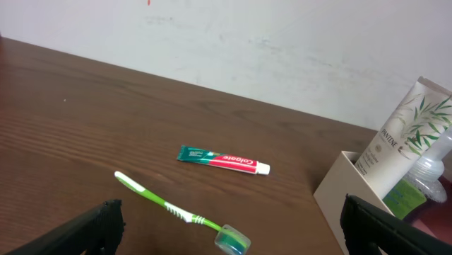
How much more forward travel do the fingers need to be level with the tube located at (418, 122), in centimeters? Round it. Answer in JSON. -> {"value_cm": 14}
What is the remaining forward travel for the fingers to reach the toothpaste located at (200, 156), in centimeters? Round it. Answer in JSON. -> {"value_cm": 24}
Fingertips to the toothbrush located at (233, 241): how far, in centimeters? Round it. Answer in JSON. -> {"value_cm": 18}
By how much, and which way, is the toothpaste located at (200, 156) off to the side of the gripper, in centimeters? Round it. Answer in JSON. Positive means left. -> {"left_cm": 4}
